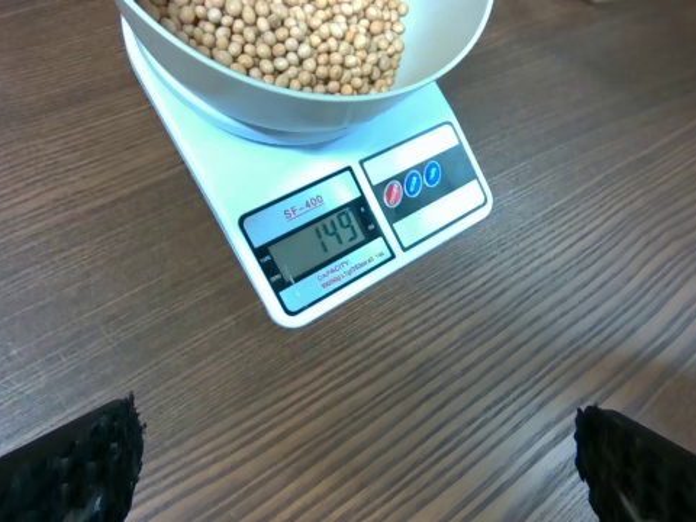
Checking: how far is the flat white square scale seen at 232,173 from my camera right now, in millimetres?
233 millimetres
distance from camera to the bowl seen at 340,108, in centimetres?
17.6 centimetres
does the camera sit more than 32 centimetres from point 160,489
no
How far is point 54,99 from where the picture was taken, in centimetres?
23.9 centimetres
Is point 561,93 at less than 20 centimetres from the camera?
no
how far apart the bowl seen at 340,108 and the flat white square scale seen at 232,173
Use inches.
3.1 inches
